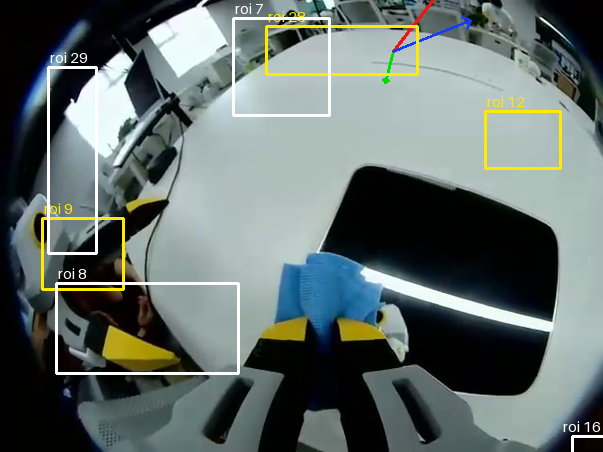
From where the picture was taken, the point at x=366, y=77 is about 26.6 centimetres away.
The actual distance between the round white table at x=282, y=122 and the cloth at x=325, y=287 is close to 24.6 centimetres.
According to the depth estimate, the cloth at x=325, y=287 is 11.3 centimetres from the camera.
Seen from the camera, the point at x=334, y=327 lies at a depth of 10.1 centimetres.
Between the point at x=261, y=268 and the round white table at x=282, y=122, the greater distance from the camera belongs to the round white table at x=282, y=122.
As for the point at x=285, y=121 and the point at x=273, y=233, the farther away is the point at x=285, y=121.
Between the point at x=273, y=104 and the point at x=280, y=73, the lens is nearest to the point at x=273, y=104.
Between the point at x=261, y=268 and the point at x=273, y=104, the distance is 29.6 centimetres.
